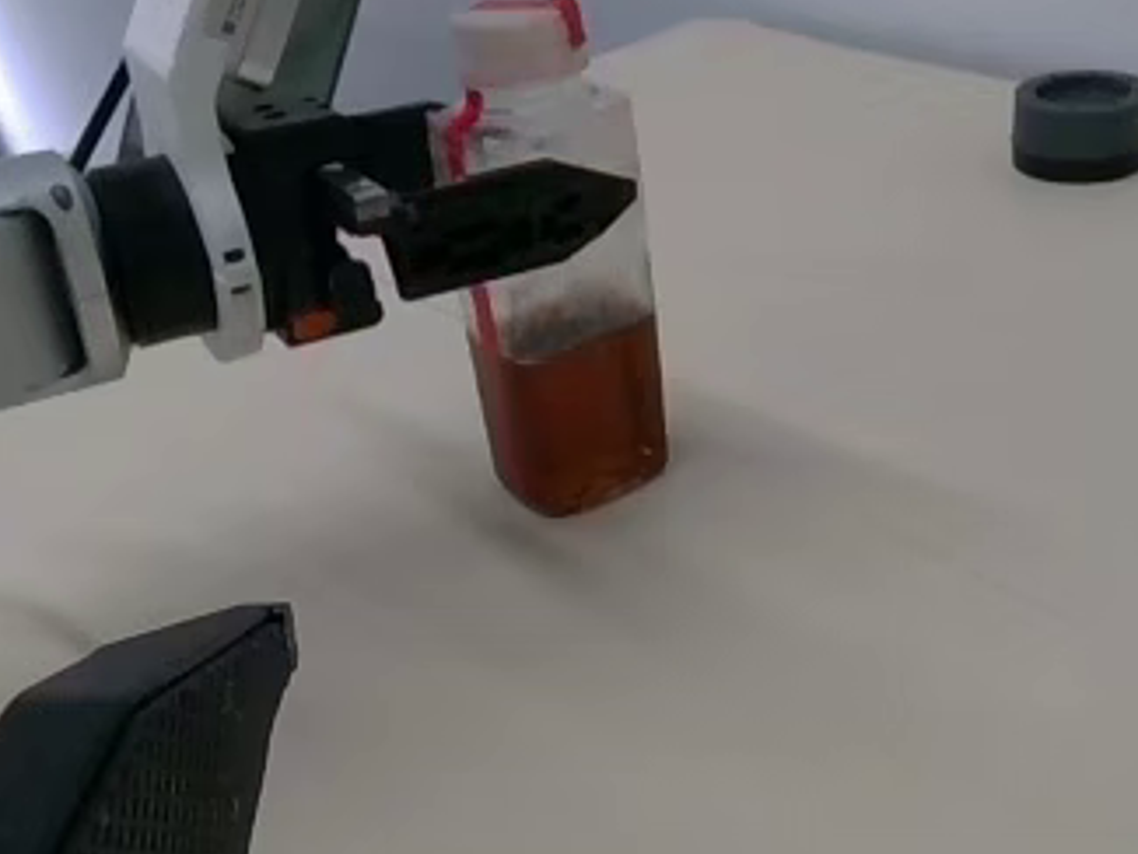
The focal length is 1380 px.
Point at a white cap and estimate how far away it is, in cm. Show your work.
Position in the image: (516, 36)
Endpoints: (458, 47), (586, 30)
Apparent span = √((586 − 458)² + (47 − 30)²) = 129 px
Actual span ≈ 3.5 cm
Depth = focal length × actual span / apparent span = 1380 × 3.5 / 129 = 37.4 cm
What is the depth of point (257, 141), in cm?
35.0
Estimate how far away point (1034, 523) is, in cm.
42.2
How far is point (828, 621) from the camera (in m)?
0.40
